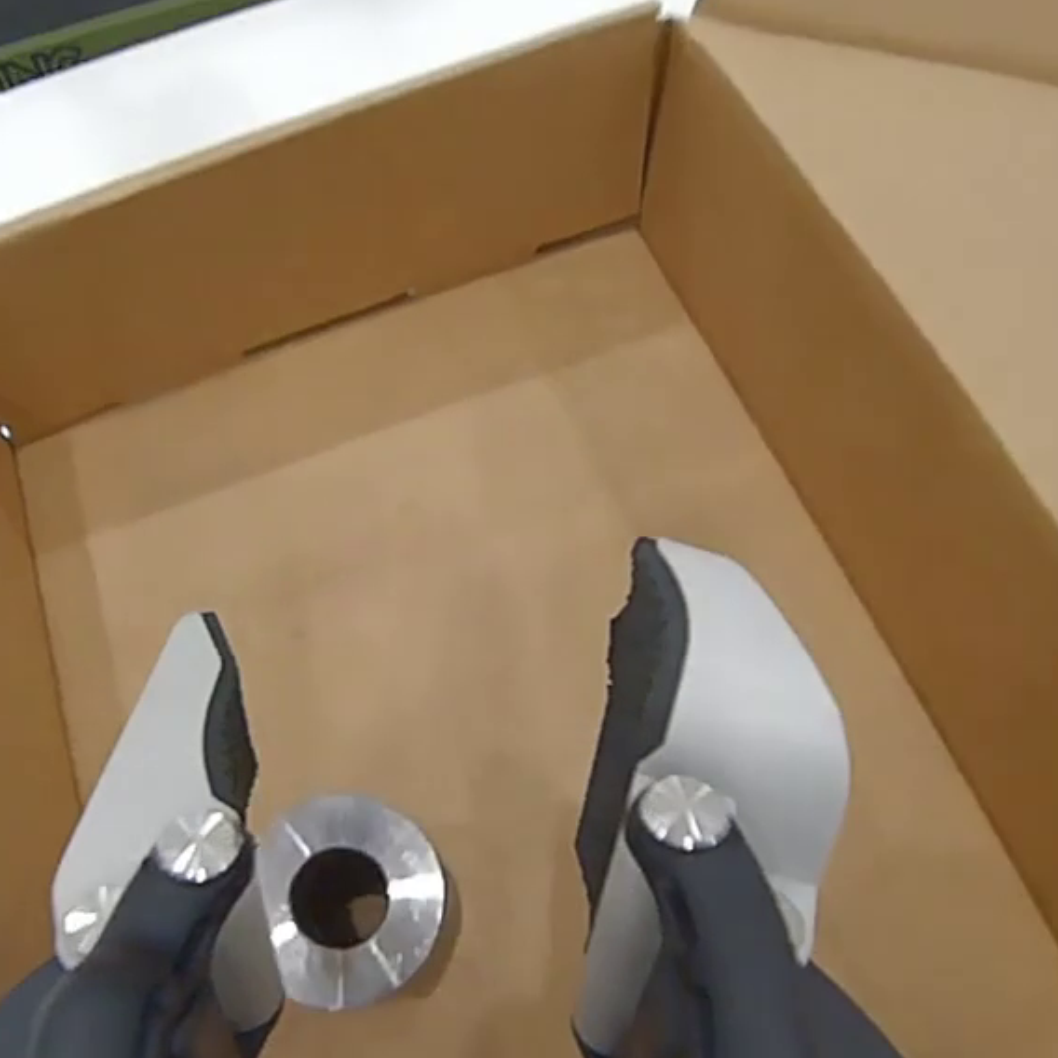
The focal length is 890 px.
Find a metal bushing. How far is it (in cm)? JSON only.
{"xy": [343, 902], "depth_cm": 16.7}
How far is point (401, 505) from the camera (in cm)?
24.5
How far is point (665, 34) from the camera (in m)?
0.220
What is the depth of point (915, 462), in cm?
18.4
